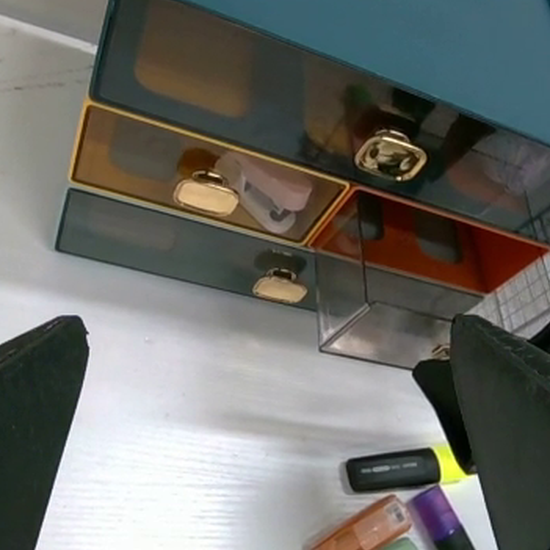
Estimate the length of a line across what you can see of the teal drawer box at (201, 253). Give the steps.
True size ≈ 18.5 cm
Opposite edges: (61, 218), (313, 281)
Size in the image = √((313 - 61)² + (281 - 218)²) = 260 px
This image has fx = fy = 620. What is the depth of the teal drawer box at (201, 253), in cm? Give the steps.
Distance = focal length × true size / size in the image = 620 × 18.5 / 260 = 44.1 cm
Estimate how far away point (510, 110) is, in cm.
35.6
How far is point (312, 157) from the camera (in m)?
0.364
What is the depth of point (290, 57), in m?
0.306
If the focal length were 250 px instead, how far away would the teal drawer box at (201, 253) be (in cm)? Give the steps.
Distance = focal length × true size / size in the image = 250 × 18.5 / 260 = 17.8 cm
